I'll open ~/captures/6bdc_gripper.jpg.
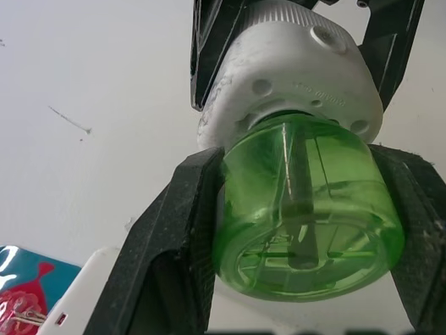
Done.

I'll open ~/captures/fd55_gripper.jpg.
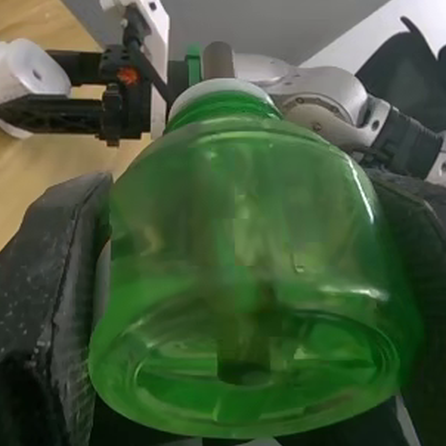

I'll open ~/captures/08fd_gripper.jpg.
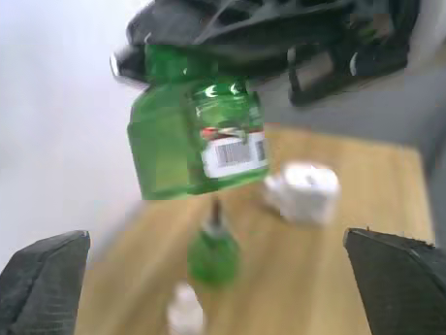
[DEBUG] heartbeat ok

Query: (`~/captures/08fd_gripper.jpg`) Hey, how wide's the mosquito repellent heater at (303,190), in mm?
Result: roughly 74 millimetres
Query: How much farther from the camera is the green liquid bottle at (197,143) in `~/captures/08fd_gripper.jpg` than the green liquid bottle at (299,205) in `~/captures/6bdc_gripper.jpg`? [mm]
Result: 38 millimetres
